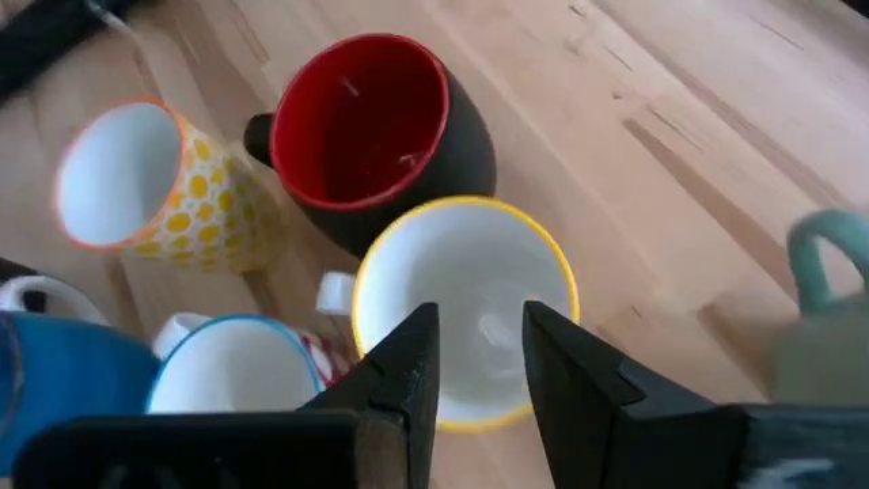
### Suppose the picture is spun 180°: on which side of the yellow-rimmed white mug seen at (466, 256) does the green mug seen at (822, 351) land, right or left?
[A] left
[B] right
[A]

### Passing an item from the spot of the yellow-rimmed white mug seen at (466, 256) to the spot of the green mug seen at (822, 351), which image direction does it move: left or right?
[A] left
[B] right
[B]

### Adding atmospheric haze in post, where far objects fade toward gray, which of the yellow-rimmed patterned mug seen at (158, 182) or the green mug seen at (822, 351) would fade more toward gray?
[A] the yellow-rimmed patterned mug
[B] the green mug
[A]

